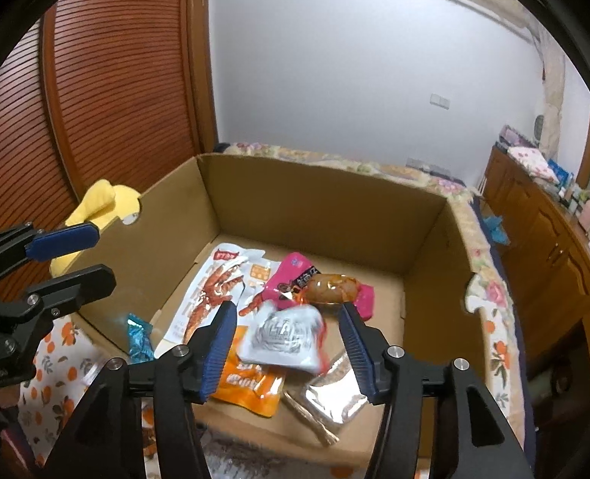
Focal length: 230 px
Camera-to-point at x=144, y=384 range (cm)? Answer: 5.6
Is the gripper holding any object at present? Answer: No, the gripper fingers are open and do not appear to be holding anything.
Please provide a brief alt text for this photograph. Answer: Robot gripper above packaged food in an open box
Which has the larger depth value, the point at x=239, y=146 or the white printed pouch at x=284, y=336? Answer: point at x=239, y=146
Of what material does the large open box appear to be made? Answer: The box appears to be made of brown cardboard.
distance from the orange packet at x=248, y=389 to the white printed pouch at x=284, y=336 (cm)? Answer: 5.9
